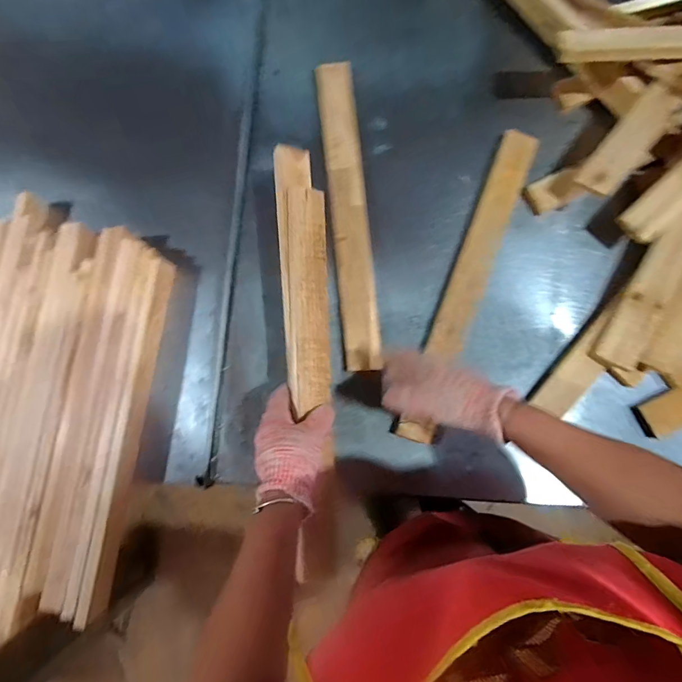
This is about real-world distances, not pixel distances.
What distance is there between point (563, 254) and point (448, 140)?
26.2cm

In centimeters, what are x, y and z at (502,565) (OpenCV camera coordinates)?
(10.4, 14.6, 26.0)

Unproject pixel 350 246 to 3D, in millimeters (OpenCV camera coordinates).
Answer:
(15, -144, 616)

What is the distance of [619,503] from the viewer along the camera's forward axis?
1.167 ft

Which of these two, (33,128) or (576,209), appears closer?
(576,209)

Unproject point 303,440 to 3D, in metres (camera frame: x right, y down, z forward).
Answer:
(-0.042, 0.113, 0.457)

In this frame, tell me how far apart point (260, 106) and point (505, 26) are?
0.442m

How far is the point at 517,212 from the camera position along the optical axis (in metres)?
0.639

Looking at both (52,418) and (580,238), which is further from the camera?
(580,238)

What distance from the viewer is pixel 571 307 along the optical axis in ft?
2.024

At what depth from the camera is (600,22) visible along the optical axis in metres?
0.615

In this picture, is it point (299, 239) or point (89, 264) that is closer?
point (299, 239)

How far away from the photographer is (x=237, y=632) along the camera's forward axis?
1.176 feet

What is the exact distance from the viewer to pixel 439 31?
2.302ft

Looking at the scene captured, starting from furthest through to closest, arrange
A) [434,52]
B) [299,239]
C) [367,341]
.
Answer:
[434,52] > [367,341] > [299,239]

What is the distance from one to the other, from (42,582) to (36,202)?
0.556m

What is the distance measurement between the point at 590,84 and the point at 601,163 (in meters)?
0.183

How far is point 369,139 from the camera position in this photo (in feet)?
2.161

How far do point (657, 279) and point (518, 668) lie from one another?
563 millimetres

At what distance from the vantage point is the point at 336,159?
0.642 meters

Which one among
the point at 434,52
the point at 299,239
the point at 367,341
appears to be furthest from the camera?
the point at 434,52

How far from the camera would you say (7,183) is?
0.676m

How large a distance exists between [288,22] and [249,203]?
13.08 inches
